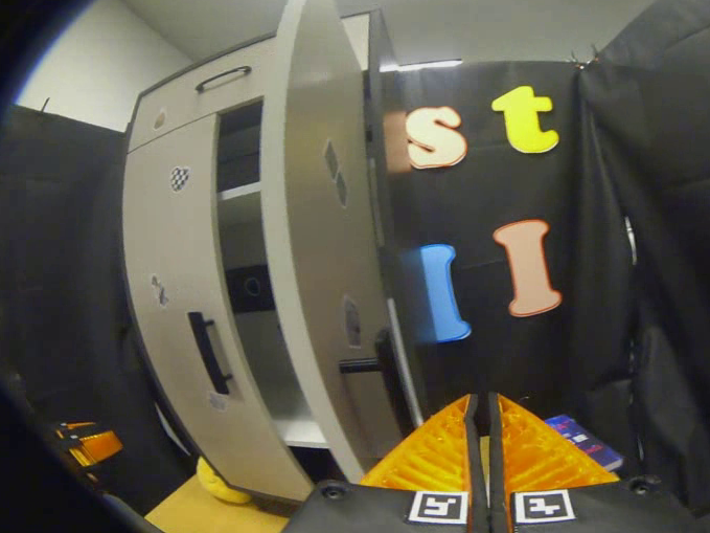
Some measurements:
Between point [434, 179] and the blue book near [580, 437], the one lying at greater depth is point [434, 179].
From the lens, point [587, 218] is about 32.7 inches away.
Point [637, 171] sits 24.2 inches from the camera.
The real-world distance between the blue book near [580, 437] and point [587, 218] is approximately 28.9 inches.
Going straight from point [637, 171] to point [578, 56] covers 27.9 inches.
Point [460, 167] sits 36.0 inches from the camera.
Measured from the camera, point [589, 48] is 32.0 inches away.
